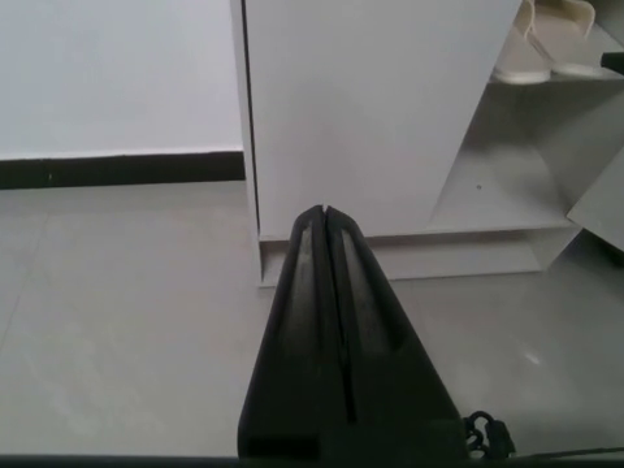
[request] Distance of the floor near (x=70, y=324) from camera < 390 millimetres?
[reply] nope
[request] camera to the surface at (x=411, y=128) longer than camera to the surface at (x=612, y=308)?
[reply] nope
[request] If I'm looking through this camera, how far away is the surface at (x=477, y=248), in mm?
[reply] 695
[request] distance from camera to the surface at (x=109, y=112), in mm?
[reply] 624
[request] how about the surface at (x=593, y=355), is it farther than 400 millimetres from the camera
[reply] yep
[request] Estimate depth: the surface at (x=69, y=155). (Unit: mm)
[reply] 665
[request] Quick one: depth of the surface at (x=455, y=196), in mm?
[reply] 602
